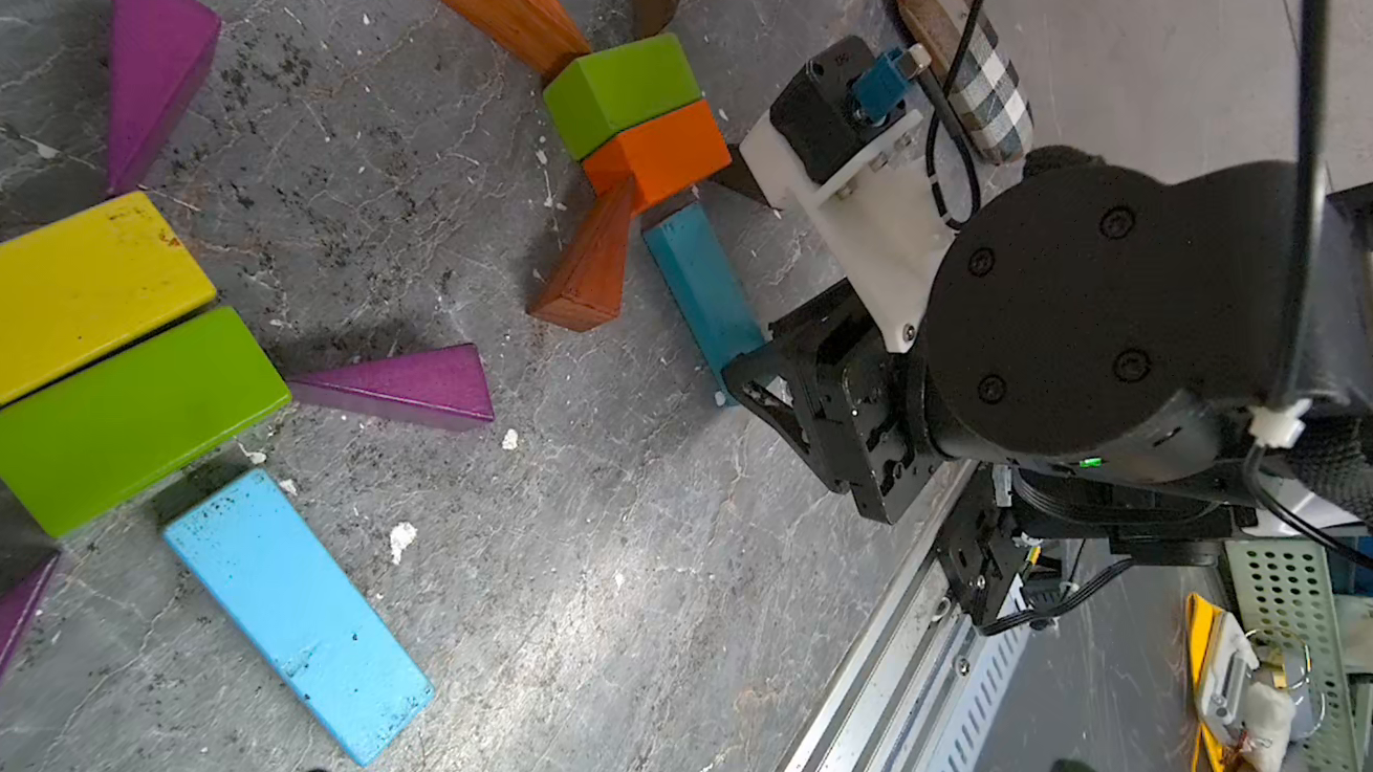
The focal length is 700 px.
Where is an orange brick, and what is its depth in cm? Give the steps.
Position in the image: (669, 150)
Edges: (595, 190), (718, 129)
Apparent size = √((718 − 595)² + (190 − 129)²) = 137 px
Real size ≈ 6.3 cm
Distance from the camera = focal length × real size ÷ apparent size = 700 × 6.3 ÷ 137 = 32.2 cm
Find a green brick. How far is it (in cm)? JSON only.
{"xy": [152, 407], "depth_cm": 17.6}
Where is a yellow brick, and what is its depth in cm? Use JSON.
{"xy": [34, 307], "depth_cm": 16.4}
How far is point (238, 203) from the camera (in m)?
0.22
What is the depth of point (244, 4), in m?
0.23
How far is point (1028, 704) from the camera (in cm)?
48.9
